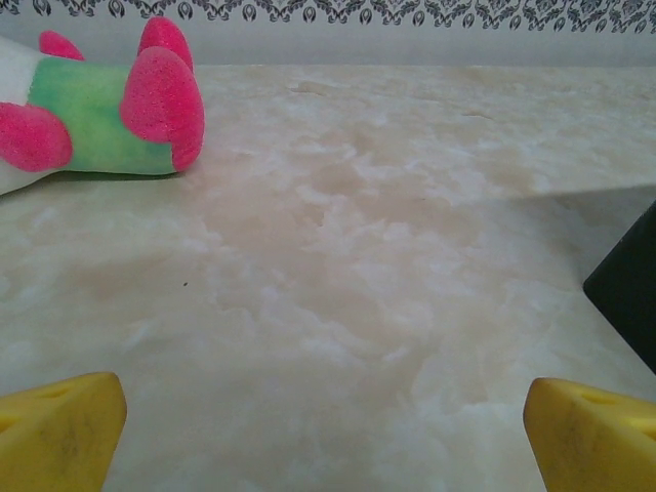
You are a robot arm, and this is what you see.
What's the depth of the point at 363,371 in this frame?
Around 17.9 centimetres.
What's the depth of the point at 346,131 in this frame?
Around 32.7 centimetres.
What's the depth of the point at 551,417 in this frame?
Around 8.4 centimetres.
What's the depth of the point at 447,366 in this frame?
Around 18.4 centimetres.
